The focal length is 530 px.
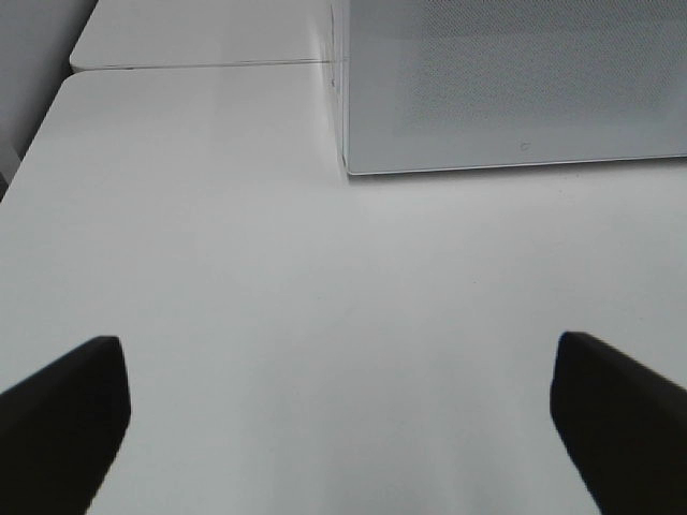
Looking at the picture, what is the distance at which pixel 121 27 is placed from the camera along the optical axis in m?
0.799

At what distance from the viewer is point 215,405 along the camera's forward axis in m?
0.381

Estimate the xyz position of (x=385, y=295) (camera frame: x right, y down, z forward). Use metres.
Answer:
(0.037, 0.051, 0.442)

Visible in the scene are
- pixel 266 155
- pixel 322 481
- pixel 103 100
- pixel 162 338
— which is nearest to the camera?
pixel 322 481

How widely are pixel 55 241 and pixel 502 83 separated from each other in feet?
1.413

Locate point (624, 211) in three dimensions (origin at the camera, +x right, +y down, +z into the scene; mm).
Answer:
(261, -21, 494)

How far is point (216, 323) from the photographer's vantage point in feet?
1.405

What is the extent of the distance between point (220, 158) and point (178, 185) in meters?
0.056

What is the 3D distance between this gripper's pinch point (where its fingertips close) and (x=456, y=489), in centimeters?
26.2

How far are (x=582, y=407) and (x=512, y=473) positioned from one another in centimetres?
26.8

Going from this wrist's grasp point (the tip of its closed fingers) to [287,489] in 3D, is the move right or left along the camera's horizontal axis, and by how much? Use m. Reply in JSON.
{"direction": "left", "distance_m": 0.034}

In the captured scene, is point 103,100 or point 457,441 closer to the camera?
point 457,441

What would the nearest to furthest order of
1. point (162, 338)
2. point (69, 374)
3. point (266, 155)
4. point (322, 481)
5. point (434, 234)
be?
point (69, 374) < point (322, 481) < point (162, 338) < point (434, 234) < point (266, 155)

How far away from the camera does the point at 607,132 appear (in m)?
0.505

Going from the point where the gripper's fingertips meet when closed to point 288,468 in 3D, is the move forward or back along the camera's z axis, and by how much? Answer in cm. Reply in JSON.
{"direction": "forward", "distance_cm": 22.8}

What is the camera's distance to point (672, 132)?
20.02 inches

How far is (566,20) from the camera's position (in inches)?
16.65

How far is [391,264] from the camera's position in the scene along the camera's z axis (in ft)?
1.527

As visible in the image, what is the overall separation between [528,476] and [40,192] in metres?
0.514

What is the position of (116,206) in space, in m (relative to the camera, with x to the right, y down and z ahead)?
(-0.223, -0.027, 0.529)

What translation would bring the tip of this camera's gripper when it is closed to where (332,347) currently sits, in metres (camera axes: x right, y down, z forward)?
(-0.007, 0.056, 0.289)

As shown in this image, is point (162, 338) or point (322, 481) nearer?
point (322, 481)

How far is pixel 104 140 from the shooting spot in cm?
60.5

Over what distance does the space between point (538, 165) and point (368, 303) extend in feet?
0.789

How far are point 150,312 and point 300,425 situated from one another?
6.34 inches

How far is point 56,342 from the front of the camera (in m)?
0.422

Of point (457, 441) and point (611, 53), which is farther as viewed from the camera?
point (611, 53)
